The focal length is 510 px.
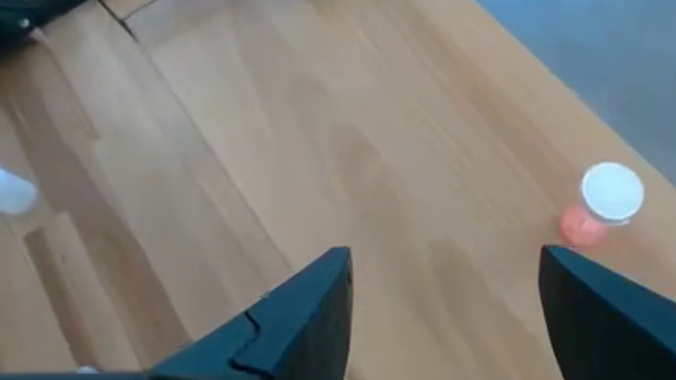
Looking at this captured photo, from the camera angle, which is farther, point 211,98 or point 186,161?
point 186,161

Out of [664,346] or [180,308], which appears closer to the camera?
[664,346]

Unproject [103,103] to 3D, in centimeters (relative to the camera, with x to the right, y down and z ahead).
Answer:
(-23.2, -8.7, 54.2)

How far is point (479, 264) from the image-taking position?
269mm

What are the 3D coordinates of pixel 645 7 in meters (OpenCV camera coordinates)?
(0.900, -0.537, 1.371)

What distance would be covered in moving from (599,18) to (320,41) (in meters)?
1.36

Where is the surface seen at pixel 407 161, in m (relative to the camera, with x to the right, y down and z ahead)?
(0.042, -0.017, 0.298)

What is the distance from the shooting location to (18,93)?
0.57 metres

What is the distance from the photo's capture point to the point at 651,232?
0.26 metres

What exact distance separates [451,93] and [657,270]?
0.502 feet

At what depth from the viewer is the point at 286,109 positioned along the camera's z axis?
0.33 m

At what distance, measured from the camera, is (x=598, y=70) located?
4.363ft

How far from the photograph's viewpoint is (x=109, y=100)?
0.54 meters

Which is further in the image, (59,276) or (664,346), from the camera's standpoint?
(59,276)

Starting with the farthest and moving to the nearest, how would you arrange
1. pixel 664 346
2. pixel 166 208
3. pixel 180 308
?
pixel 166 208 → pixel 180 308 → pixel 664 346

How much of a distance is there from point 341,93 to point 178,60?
11.5 centimetres

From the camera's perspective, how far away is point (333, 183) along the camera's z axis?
0.991ft

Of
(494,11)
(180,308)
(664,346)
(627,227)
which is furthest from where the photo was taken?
(494,11)

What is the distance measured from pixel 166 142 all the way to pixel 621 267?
1.358ft

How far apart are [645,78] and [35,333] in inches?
56.62

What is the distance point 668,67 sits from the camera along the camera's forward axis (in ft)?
4.23

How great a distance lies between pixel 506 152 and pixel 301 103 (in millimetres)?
130

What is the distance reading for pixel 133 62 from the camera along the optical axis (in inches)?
21.85
